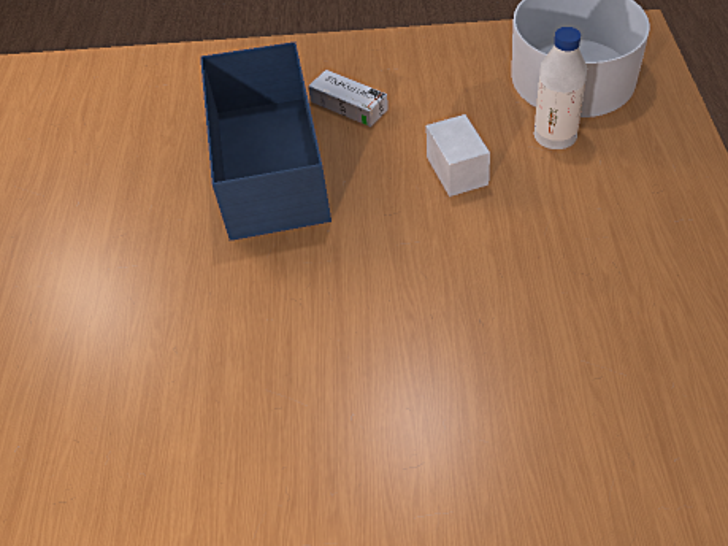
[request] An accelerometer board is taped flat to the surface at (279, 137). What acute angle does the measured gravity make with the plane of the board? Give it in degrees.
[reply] 90°
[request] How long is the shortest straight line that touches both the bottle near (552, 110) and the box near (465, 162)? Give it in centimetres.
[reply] 9.0cm
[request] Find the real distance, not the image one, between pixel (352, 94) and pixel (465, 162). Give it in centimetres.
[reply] 21.2cm
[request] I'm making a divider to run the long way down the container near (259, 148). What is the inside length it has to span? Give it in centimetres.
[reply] 22.7cm
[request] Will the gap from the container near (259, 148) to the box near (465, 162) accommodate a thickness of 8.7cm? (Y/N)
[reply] Y
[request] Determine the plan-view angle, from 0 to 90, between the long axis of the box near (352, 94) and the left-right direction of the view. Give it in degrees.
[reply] 35°
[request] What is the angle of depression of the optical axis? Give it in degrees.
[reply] 52°
